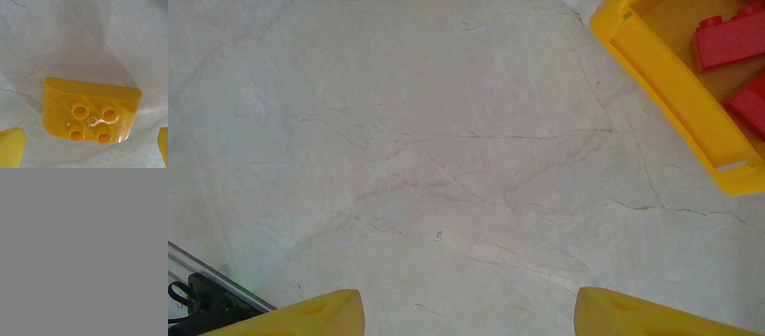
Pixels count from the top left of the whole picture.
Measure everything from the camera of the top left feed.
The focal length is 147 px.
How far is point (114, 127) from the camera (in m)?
0.086
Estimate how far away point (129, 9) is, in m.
0.081
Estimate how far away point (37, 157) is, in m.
0.118
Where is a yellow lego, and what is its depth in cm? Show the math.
Position in the image: (91, 115)
Endpoints: (42, 106), (134, 118)
Apparent size = √((134 − 42)² + (118 − 106)²) = 93 px
Real size ≈ 5.7 cm
Distance = focal length × real size / apparent size = 147 × 5.7 / 93 = 9.0 cm
